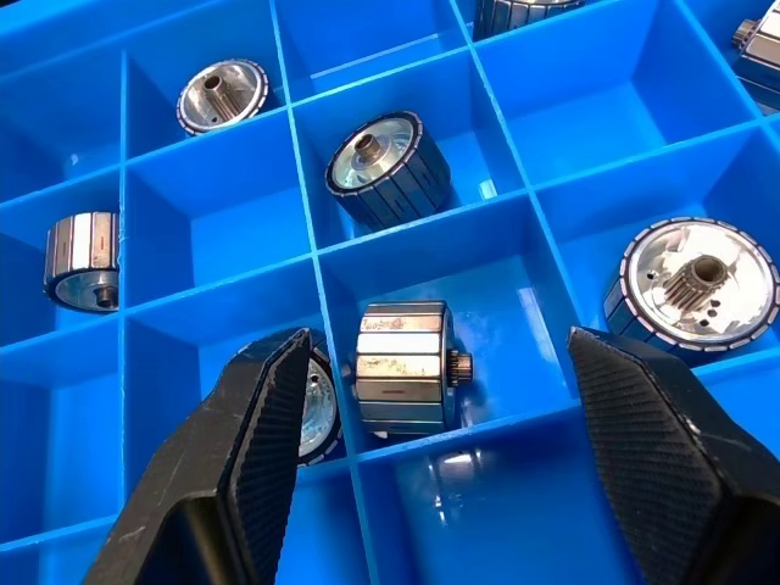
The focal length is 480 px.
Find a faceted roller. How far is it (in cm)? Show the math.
Position in the image: (402, 365)
Edges: (356, 368), (472, 368)
Span in the image = 472 − 356 = 116 px
True span ≈ 2.8 cm
Depth = focal length × true span ÷ span in the image = 480 × 2.8 ÷ 116 = 11.6 cm
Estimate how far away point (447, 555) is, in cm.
12.2
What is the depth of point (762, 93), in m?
0.13
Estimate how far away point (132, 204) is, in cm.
14.6
